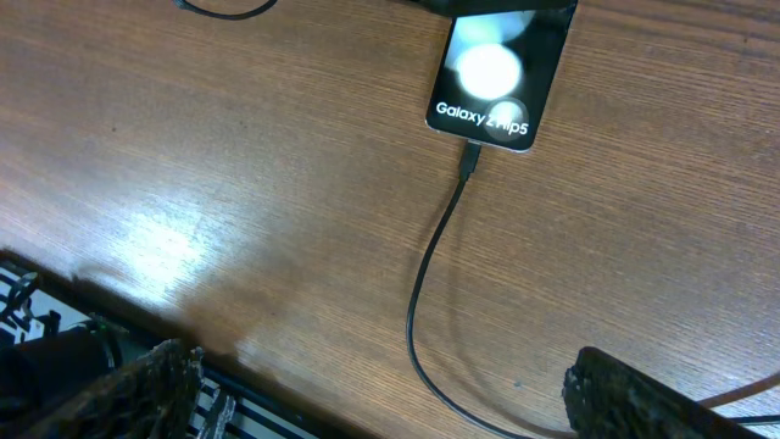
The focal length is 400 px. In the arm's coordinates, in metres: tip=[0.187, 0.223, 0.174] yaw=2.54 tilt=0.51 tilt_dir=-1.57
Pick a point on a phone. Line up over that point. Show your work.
Phone: pixel (505, 46)
Where the gripper would land: (469, 265)
Offset right in the image ≈ 0.022 m
Offset up in the image ≈ 0.144 m
Image right, in the arm's axes = (cos(yaw), sin(yaw)) = (cos(2.54), sin(2.54)) = (-0.824, 0.566)
Image up, in the arm's axes = (-sin(yaw), cos(yaw)) = (-0.566, -0.824)
Move = offset right · image right + offset up · image up = 0.022 · (-0.824, 0.566) + 0.144 · (-0.566, -0.824) = (-0.100, -0.106) m
Target = tip + move = (0.187, 0.223) + (-0.100, -0.106) = (0.087, 0.117) m
Distance to move = √((-0.100)² + (-0.106)²) = 0.146 m
Lined up already (within 0.02 m)? 0.146 ≥ 0.02, so no
